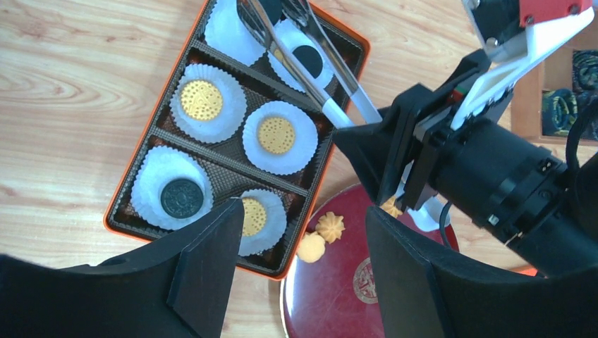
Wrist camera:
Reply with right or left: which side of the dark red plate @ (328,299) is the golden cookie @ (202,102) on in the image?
Left.
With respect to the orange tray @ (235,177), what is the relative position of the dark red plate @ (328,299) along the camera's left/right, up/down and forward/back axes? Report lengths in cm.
Right: 12 cm; down: 17 cm; forward: 5 cm.
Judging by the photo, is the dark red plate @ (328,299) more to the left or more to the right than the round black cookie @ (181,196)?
Right.
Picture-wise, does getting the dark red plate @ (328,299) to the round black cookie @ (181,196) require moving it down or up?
Up.
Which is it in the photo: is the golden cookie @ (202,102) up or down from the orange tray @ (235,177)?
Up.
